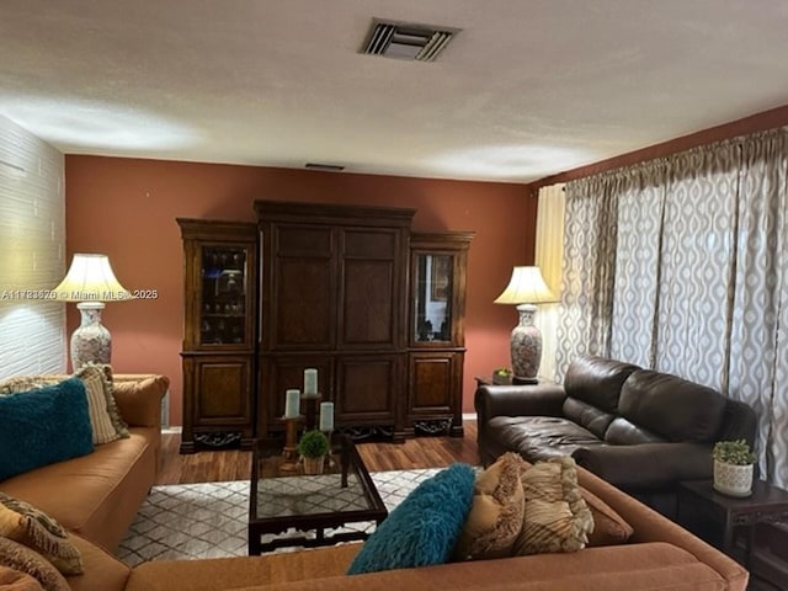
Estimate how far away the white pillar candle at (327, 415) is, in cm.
311.7
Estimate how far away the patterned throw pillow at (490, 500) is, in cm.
147.5
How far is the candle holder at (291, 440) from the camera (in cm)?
315.2
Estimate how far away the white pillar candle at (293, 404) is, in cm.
318.4
